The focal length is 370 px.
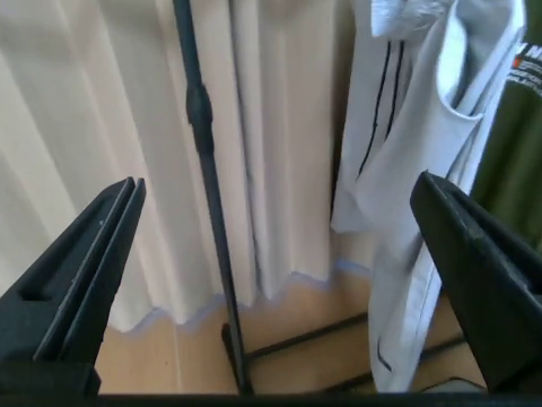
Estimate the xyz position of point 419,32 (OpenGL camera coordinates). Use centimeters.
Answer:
(15.7, 18.3, -39.8)

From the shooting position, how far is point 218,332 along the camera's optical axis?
3.618 ft

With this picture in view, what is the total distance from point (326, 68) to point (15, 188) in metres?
0.693

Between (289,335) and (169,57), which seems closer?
(169,57)

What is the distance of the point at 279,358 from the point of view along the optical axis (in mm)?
1037

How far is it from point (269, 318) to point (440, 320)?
51.6 centimetres

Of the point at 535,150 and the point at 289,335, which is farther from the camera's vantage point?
the point at 289,335

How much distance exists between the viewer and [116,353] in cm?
106.2

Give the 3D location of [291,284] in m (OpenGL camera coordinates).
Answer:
(0.066, -0.268, -1.223)

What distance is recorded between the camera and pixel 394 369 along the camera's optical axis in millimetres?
576

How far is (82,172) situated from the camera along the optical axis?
0.732m

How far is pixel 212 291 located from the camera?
1.155 m

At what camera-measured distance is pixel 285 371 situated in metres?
1.012

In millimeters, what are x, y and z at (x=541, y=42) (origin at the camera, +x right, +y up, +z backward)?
(432, 258, -608)

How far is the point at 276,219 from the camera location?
3.170 ft

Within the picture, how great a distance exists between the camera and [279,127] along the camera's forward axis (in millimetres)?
819

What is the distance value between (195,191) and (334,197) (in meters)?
0.374

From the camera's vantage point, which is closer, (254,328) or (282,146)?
(282,146)

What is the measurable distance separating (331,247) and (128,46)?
31.80 inches

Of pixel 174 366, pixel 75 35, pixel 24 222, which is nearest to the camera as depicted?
pixel 75 35

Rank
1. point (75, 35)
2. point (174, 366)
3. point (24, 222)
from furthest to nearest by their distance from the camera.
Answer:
1. point (174, 366)
2. point (24, 222)
3. point (75, 35)

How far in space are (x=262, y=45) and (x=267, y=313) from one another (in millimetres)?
799

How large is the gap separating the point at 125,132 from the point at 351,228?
646 mm
